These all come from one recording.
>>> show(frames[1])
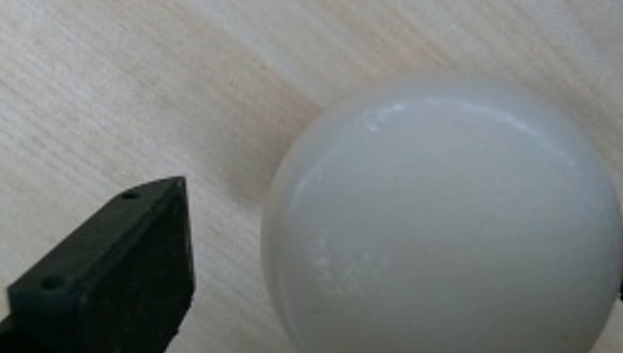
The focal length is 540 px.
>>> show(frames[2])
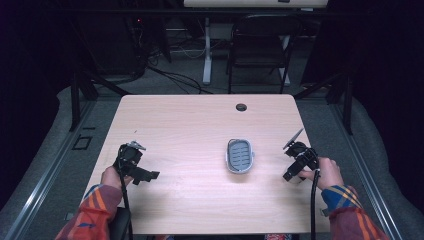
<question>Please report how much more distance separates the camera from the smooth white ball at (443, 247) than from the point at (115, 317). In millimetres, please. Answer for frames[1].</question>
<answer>24</answer>
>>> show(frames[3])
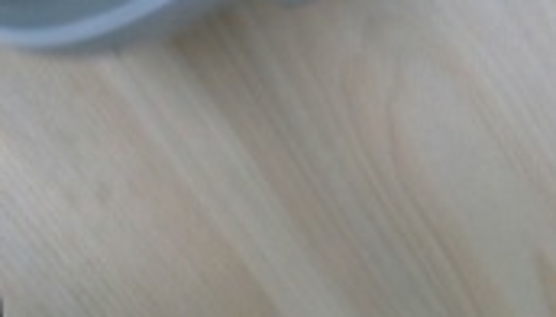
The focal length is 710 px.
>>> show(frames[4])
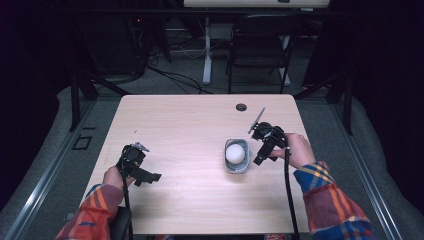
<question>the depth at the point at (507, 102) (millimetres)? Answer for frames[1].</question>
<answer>80</answer>
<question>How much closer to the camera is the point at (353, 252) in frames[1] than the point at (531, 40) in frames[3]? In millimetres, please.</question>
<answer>96</answer>
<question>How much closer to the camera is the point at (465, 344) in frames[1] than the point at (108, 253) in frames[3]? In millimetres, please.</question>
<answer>96</answer>
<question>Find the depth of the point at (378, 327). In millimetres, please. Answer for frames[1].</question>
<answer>100</answer>
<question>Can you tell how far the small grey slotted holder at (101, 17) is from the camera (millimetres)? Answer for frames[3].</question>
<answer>142</answer>
